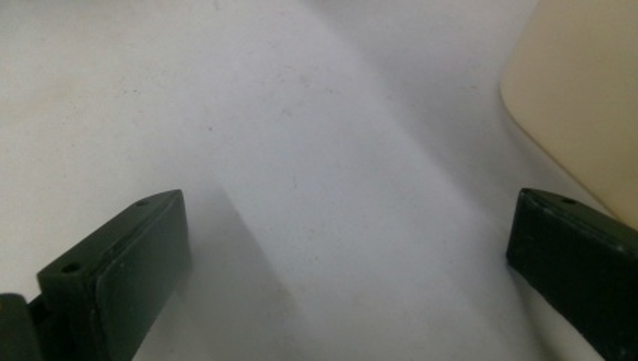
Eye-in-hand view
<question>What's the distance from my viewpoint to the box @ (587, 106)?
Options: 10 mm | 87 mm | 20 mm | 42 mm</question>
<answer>87 mm</answer>
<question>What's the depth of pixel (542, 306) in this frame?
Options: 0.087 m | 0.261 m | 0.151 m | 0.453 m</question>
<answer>0.087 m</answer>
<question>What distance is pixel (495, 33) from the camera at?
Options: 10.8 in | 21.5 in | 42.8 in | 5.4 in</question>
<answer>5.4 in</answer>
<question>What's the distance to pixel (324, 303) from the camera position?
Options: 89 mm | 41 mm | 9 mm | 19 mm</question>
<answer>89 mm</answer>
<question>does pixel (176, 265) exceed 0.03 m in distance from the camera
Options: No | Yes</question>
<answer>Yes</answer>
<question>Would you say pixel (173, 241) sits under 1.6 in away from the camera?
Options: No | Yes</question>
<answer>No</answer>
